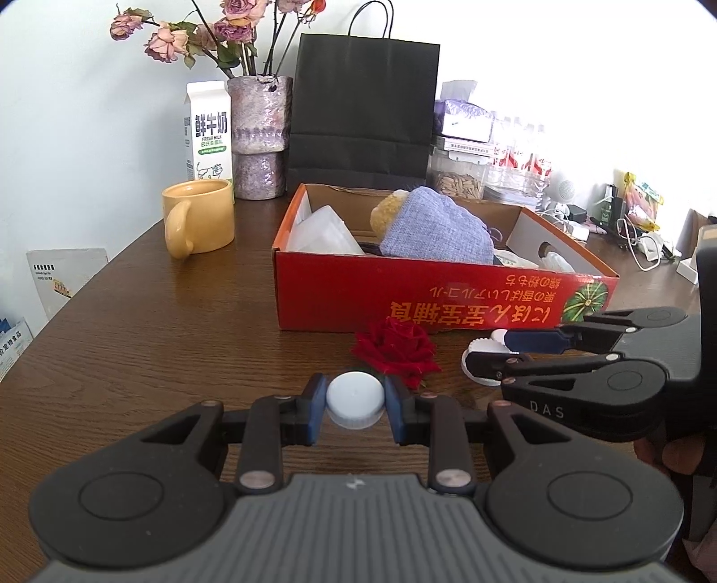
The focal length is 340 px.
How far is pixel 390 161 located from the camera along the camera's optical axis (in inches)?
22.35

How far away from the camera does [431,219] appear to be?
298 mm

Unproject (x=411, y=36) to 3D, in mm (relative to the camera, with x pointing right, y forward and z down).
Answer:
(113, 527, -540)

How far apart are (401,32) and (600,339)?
673 mm

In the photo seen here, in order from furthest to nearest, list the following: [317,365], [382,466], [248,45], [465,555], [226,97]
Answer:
[226,97]
[248,45]
[317,365]
[382,466]
[465,555]

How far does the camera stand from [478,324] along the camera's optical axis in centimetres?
27.4

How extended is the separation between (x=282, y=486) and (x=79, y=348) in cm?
28.0

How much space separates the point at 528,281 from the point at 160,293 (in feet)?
1.142

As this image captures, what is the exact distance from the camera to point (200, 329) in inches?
10.30

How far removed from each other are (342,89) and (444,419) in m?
0.582

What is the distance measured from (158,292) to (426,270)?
0.868 feet

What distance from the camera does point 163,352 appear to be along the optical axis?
23.3cm

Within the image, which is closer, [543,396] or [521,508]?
[521,508]

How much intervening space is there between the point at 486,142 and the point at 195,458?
636 mm

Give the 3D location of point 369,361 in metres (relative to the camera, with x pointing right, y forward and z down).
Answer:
(0.009, 0.216, 0.040)

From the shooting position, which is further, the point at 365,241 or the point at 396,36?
the point at 396,36

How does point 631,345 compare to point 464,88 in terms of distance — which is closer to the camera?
point 631,345

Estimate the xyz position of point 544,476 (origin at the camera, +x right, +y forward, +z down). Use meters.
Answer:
(0.039, 0.054, 0.036)

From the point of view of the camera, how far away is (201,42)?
1.418ft

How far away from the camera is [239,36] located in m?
0.380

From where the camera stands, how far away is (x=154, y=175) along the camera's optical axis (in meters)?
0.653

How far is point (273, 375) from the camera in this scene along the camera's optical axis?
0.745 feet

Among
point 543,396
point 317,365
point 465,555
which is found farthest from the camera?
point 317,365
